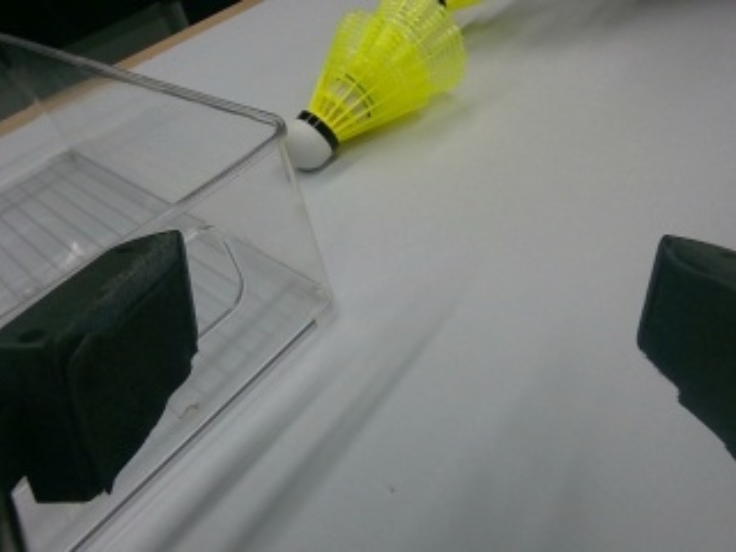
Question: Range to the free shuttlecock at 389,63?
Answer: About 10.3 in

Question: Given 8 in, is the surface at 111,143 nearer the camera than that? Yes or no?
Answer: No

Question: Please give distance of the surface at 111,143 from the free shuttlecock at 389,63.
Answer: About 6.1 in

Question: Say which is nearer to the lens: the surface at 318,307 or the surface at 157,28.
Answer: The surface at 318,307

